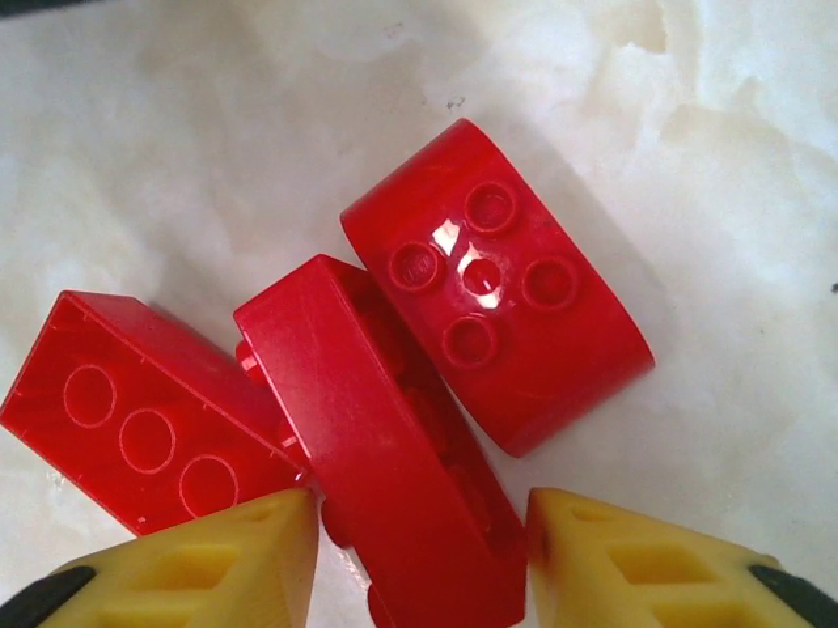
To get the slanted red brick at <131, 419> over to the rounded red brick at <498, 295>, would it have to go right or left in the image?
Right

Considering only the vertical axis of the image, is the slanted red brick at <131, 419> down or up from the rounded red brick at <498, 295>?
Down

